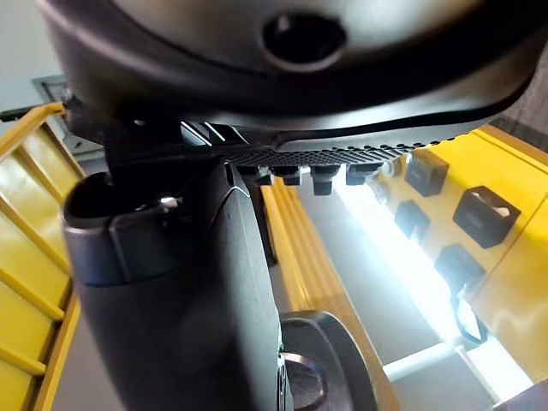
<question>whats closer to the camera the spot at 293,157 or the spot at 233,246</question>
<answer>Between the spot at 233,246 and the spot at 293,157, the nearer to the camera turns out to be the spot at 233,246.</answer>
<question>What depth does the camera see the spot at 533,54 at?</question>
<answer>The distance between the lens and the spot at 533,54 is 4.8 centimeters.</answer>
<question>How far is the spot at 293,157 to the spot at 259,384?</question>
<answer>The distance separating the spot at 293,157 and the spot at 259,384 is roughly 6.9 centimeters.</answer>
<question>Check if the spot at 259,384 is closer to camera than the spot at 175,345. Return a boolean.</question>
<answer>false</answer>
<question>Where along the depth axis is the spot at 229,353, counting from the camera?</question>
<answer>The photo places the spot at 229,353 at a depth of 6.1 centimeters.</answer>
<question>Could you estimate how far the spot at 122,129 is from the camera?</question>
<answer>The distance from the camera to the spot at 122,129 comes out to 6.3 centimeters.</answer>
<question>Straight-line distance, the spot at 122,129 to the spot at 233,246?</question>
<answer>Measured in 3D, the distance from the spot at 122,129 to the spot at 233,246 is 3.9 centimeters.</answer>
